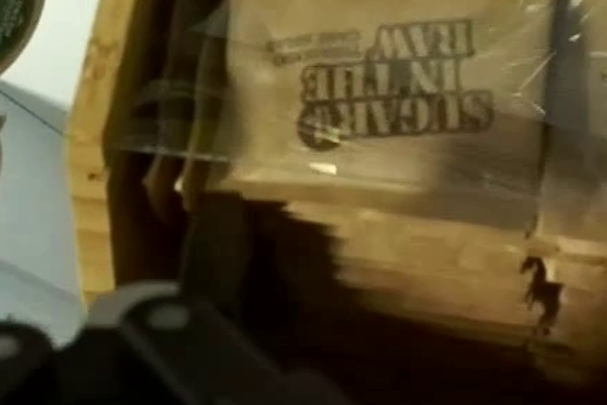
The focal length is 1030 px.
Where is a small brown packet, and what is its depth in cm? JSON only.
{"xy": [387, 65], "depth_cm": 19.5}
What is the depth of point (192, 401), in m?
0.101
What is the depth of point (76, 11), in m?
0.529
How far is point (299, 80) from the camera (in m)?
0.197
